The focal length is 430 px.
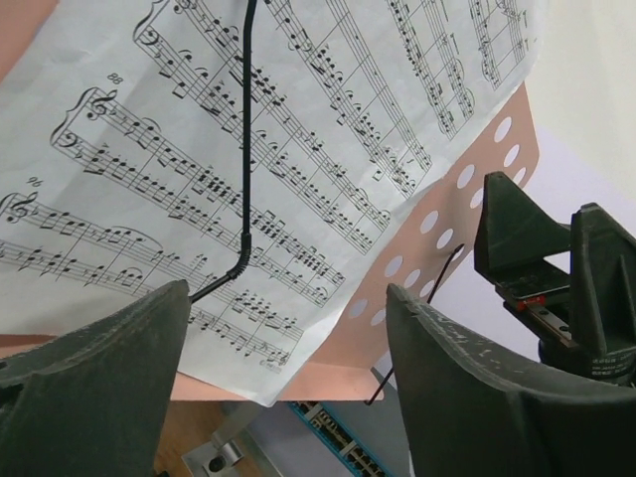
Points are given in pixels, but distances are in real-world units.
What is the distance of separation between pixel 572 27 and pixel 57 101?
97.6cm

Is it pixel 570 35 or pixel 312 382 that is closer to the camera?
pixel 312 382

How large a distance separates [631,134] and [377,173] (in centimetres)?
83.1

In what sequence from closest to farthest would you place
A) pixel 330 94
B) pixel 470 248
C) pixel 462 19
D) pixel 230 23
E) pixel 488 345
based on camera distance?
pixel 488 345, pixel 230 23, pixel 330 94, pixel 462 19, pixel 470 248

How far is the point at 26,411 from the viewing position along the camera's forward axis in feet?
0.20

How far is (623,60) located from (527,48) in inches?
29.15

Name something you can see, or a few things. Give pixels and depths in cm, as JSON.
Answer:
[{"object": "white sheet-music page", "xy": [182, 149], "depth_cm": 15.6}]

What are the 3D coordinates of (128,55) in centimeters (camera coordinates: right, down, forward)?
(-5.7, -5.5, 12.7)

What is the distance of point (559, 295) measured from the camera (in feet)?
0.98

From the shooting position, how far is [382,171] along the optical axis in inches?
9.43

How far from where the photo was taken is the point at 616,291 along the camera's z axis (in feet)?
0.78

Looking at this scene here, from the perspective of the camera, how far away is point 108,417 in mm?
88

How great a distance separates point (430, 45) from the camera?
0.21 meters

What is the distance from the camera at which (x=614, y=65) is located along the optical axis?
819 millimetres

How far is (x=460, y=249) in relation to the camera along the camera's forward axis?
1.277 feet

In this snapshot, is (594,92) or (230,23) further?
(594,92)

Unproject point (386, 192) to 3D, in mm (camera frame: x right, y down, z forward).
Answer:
(39, -27, 250)

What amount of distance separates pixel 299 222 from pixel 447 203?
15.0cm
